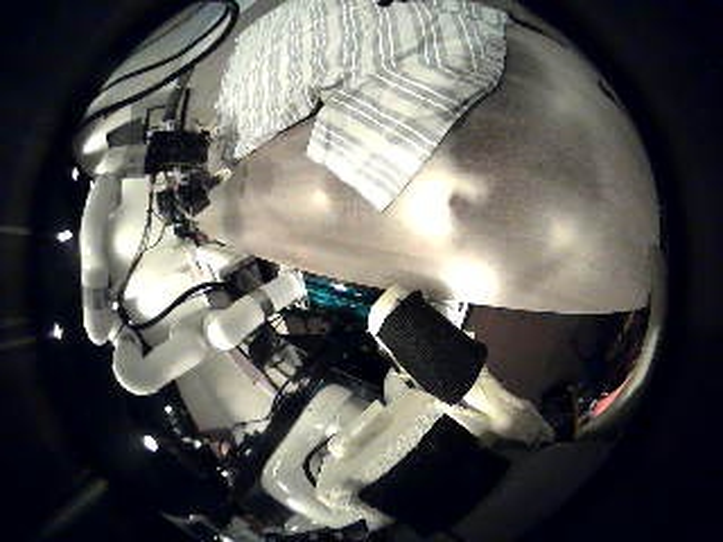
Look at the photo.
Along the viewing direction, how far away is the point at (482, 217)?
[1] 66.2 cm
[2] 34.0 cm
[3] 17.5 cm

3

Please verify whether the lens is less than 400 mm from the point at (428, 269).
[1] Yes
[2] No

1

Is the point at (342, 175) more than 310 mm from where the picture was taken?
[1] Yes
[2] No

2

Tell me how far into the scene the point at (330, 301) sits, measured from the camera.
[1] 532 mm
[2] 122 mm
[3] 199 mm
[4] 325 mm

1

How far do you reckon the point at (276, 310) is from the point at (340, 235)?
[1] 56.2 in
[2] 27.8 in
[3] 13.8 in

3

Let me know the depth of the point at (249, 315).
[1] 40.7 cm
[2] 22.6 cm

1

